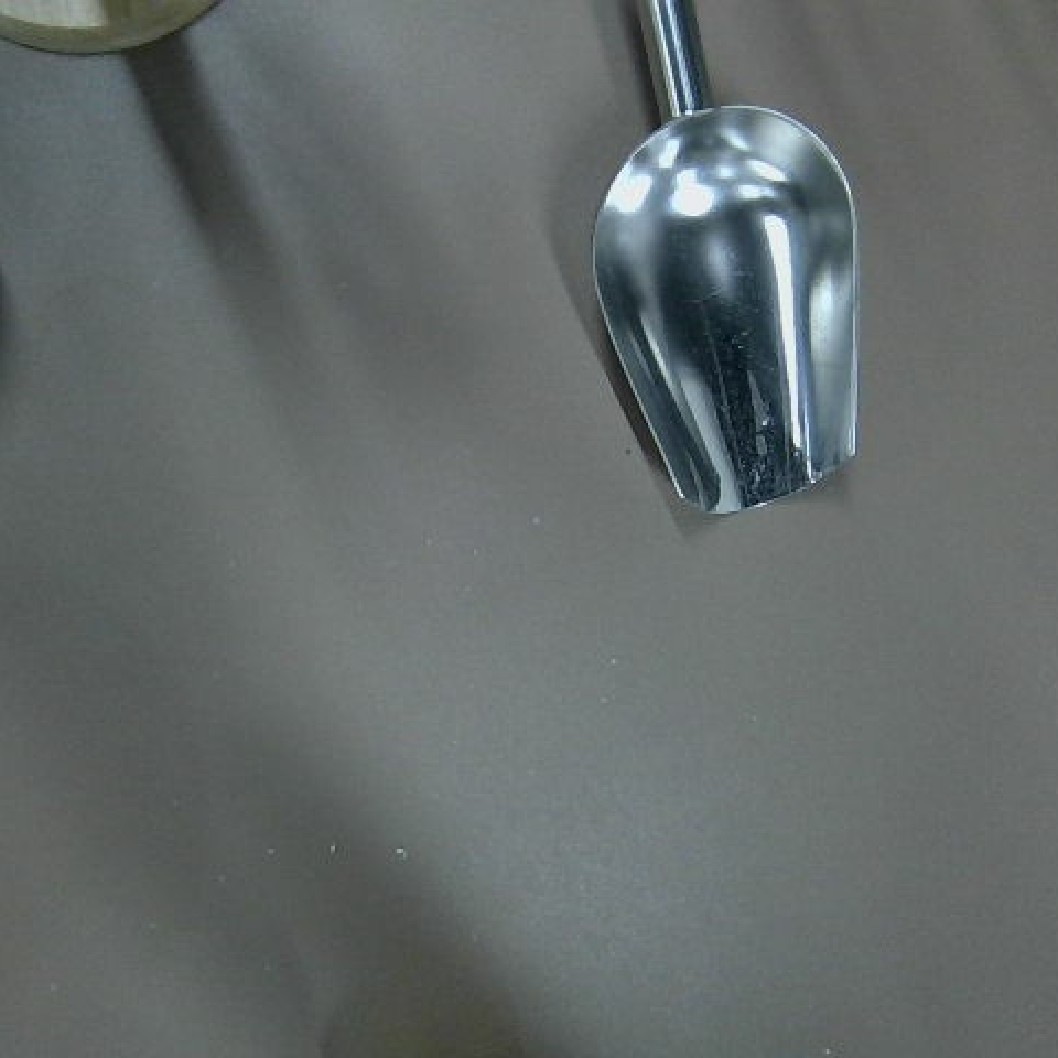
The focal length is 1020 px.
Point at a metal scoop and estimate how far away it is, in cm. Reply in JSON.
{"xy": [726, 221], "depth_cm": 36.6}
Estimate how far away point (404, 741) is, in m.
0.402
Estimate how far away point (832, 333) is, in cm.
37.4
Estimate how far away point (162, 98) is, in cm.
39.6
